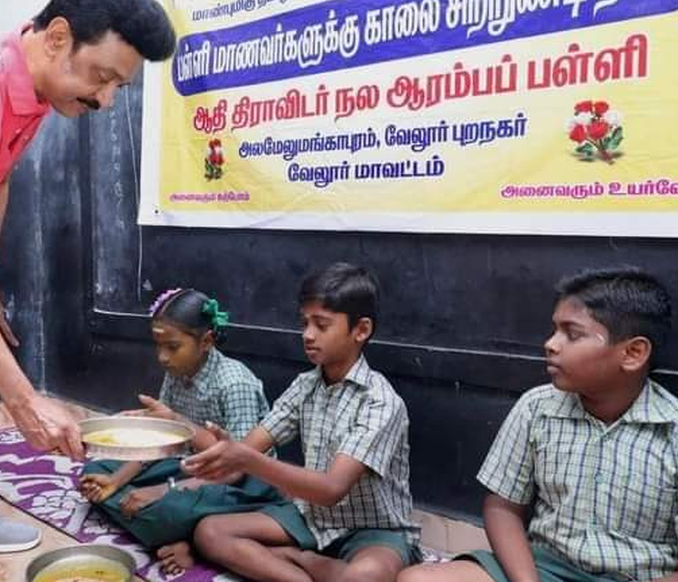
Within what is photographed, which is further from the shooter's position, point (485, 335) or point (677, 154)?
point (485, 335)

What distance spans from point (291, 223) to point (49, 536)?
1128 millimetres

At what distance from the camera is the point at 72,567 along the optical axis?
1.77 metres

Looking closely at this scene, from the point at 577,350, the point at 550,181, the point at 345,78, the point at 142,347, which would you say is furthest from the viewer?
the point at 142,347

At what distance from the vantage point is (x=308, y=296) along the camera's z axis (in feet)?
5.70

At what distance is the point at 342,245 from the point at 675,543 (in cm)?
114

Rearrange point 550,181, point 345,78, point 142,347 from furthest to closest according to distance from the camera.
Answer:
point 142,347 → point 345,78 → point 550,181

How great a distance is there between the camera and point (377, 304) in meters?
2.05

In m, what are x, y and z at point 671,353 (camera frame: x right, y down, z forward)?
(0.71, 0.13, 1.65)

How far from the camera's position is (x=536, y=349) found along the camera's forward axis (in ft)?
5.99

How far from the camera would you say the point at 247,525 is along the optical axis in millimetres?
1781

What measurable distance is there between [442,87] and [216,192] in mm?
859

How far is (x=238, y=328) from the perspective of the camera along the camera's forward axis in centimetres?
243

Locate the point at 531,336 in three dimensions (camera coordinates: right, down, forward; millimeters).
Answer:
(460, 111, 1835)

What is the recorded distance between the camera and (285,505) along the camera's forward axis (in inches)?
73.7

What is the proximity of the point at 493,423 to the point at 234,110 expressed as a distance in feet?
4.08

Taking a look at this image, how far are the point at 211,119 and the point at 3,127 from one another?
102cm

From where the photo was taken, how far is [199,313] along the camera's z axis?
2.09 m

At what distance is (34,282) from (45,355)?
343mm

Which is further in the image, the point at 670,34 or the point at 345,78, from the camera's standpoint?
the point at 345,78

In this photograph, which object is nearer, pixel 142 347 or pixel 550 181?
pixel 550 181

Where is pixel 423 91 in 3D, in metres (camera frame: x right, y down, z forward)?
(0.21, -0.51, 1.94)

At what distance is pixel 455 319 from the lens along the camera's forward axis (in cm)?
196
